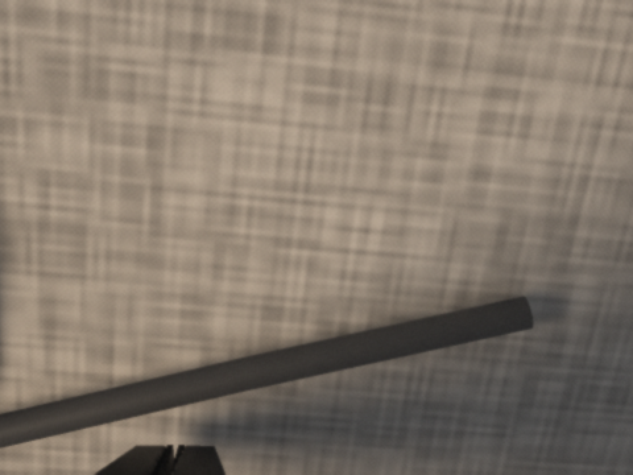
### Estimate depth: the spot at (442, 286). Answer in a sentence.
That's 12.2 cm.

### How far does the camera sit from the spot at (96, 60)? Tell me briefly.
10.7 cm.

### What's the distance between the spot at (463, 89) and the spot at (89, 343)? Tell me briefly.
approx 6.8 cm

